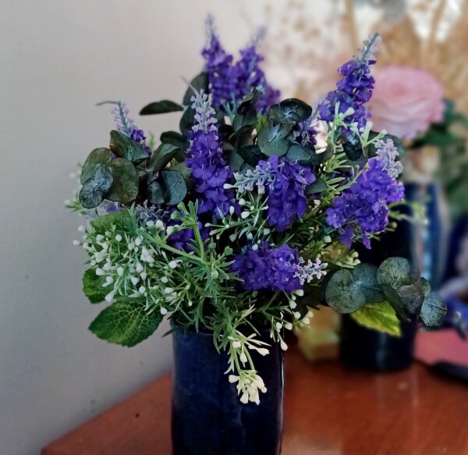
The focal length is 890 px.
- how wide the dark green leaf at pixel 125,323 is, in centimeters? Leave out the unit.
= 3.7
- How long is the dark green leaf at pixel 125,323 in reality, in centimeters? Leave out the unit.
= 6.0
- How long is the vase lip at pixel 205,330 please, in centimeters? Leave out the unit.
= 8.3
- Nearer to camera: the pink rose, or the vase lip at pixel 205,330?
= vase lip
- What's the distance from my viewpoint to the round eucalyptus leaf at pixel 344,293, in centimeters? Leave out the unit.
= 72.4
